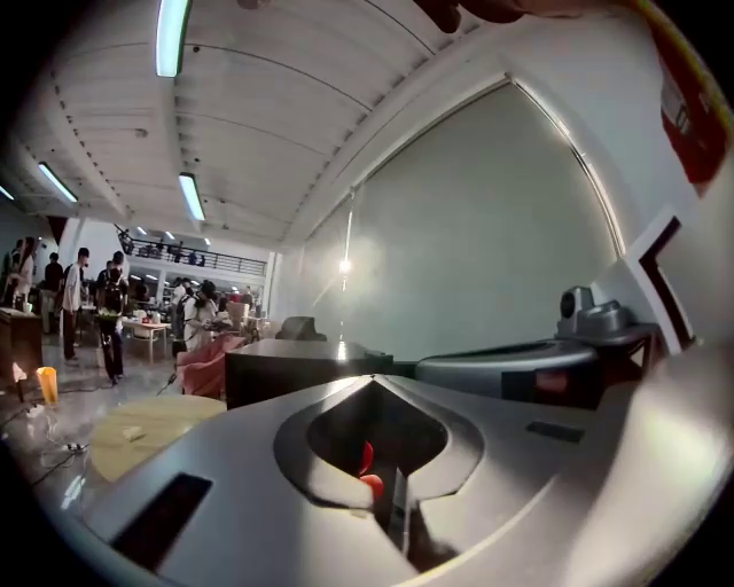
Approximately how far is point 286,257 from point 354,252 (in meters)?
2.61

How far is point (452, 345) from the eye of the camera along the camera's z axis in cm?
75.5

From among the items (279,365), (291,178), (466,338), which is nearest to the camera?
(279,365)

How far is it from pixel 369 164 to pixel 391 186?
0.45 metres

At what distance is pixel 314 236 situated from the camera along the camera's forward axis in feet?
8.59

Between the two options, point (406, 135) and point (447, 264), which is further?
point (406, 135)

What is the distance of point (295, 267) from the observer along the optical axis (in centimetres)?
298.9

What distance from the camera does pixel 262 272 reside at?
16.711 ft

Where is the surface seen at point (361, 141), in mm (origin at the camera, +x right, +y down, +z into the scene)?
(-69, -1394, 1323)

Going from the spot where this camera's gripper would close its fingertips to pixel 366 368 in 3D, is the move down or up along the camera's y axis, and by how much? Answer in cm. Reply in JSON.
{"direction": "down", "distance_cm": 13.3}

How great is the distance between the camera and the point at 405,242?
3.576 feet

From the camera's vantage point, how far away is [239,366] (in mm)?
313

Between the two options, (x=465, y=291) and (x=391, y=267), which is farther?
(x=391, y=267)

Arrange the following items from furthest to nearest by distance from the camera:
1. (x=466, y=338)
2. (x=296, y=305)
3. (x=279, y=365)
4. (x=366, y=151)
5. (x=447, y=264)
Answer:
1. (x=296, y=305)
2. (x=366, y=151)
3. (x=447, y=264)
4. (x=466, y=338)
5. (x=279, y=365)

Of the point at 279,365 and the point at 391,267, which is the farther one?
the point at 391,267

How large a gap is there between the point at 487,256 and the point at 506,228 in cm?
14.7

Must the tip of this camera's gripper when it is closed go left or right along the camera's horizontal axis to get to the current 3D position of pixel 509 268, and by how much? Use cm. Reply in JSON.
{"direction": "right", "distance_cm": 56.8}

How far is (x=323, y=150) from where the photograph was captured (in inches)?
61.22

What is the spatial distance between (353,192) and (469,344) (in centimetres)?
184.0

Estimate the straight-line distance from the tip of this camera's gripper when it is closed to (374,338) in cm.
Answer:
112.8

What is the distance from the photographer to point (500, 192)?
63.1 centimetres

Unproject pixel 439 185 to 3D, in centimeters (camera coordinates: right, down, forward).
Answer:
(42.6, -64.0, 91.3)

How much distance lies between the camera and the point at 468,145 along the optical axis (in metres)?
0.76

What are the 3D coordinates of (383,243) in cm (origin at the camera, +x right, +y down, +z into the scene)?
(10.7, -35.3, 126.8)

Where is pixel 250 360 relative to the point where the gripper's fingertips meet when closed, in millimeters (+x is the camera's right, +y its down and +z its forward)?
(-269, 101, 214)

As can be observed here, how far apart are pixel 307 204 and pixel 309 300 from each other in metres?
1.44

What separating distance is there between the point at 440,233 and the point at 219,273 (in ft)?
21.33
